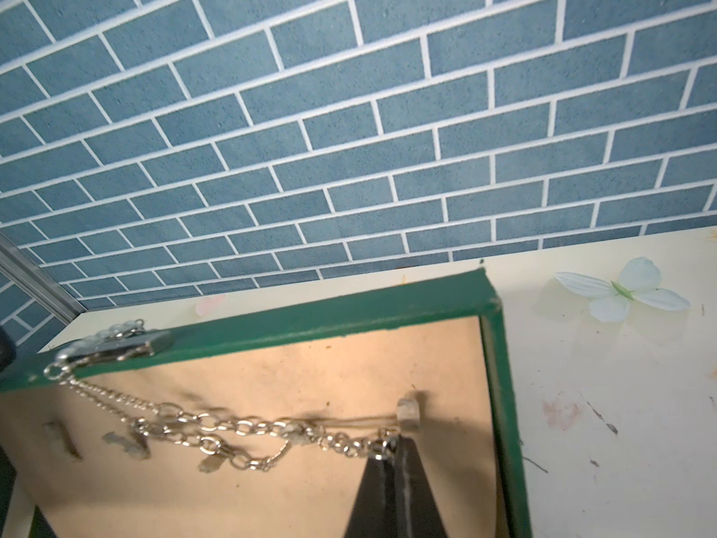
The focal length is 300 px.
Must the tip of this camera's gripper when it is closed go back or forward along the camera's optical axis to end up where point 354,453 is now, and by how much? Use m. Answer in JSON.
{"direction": "forward", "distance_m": 0.028}

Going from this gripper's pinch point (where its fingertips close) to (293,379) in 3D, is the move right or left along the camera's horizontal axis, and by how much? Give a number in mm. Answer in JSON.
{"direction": "left", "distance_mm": 34}

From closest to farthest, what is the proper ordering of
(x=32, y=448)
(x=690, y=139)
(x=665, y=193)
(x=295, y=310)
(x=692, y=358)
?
1. (x=295, y=310)
2. (x=32, y=448)
3. (x=692, y=358)
4. (x=690, y=139)
5. (x=665, y=193)

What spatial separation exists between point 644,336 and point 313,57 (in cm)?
42.7

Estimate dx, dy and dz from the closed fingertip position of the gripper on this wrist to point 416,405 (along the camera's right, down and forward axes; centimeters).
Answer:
(1.1, -0.8, 1.2)

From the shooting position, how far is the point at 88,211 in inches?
20.67

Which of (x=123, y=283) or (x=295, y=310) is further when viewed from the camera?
(x=123, y=283)

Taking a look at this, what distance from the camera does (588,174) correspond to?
0.338m

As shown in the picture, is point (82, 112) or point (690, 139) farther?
point (82, 112)

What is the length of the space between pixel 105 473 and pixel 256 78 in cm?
35.7

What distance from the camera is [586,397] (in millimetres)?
243

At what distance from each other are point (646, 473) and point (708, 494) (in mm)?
32

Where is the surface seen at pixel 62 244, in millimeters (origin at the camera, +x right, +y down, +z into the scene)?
(-513, -39, 578)

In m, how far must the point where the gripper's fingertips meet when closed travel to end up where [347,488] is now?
0.052

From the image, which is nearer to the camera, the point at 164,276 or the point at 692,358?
the point at 692,358

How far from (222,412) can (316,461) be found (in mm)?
44

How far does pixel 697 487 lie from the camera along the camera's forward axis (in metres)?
0.179

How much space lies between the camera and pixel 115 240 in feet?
1.817

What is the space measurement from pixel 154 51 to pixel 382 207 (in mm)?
302

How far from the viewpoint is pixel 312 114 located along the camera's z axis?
1.210 feet

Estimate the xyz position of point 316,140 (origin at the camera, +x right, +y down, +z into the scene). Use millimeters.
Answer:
(-50, -148, 386)

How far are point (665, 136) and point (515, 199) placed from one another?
0.156m

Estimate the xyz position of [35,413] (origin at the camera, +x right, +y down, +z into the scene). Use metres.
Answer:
(-0.146, 0.062, 0.150)

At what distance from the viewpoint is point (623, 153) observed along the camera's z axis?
31.7 centimetres

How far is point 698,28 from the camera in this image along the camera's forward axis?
24.7 centimetres

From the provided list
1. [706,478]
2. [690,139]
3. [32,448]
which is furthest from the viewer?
[690,139]

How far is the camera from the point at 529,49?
0.934 feet
